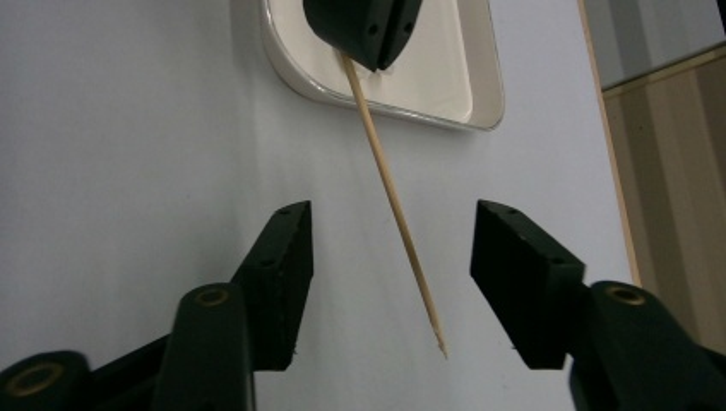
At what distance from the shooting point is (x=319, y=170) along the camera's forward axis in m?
0.150

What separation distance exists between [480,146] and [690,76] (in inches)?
39.74

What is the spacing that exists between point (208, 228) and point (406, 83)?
0.124 meters

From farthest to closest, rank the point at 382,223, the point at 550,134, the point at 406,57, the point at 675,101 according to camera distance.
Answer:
the point at 675,101 > the point at 550,134 > the point at 406,57 > the point at 382,223

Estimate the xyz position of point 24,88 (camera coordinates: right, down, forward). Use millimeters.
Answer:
(-88, -30, 96)

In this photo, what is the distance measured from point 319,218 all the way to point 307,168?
2.0cm

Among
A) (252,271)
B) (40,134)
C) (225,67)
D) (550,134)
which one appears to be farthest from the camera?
(550,134)

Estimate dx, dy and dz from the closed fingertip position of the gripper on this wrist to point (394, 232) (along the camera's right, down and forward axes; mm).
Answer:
(6, 6, 57)

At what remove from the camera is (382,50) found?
96 millimetres

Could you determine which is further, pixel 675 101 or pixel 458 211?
pixel 675 101

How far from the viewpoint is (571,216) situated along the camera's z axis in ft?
0.954

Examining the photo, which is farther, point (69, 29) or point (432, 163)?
point (432, 163)

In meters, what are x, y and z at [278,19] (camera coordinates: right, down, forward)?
(-0.034, -0.074, 0.149)

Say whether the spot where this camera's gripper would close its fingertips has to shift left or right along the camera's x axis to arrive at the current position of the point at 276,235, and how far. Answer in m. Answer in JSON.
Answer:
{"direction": "left", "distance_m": 0.026}

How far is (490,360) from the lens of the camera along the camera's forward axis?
0.196 metres

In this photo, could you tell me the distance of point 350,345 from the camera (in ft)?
0.472

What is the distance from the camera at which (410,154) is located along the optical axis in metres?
0.186

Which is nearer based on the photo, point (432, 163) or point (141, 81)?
point (141, 81)

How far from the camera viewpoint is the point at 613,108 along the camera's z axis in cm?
100.2

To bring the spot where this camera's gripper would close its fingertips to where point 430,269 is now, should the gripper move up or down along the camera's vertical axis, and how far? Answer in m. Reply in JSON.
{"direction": "down", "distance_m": 0.025}

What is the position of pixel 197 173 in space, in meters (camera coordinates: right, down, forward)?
(-0.053, -0.010, 0.120)

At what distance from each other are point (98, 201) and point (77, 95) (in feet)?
0.100

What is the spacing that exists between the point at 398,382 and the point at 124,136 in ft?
0.444

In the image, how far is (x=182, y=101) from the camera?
12.1cm

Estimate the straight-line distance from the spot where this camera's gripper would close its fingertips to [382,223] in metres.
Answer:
0.054

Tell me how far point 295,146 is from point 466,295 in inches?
4.62

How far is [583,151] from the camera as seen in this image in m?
0.332
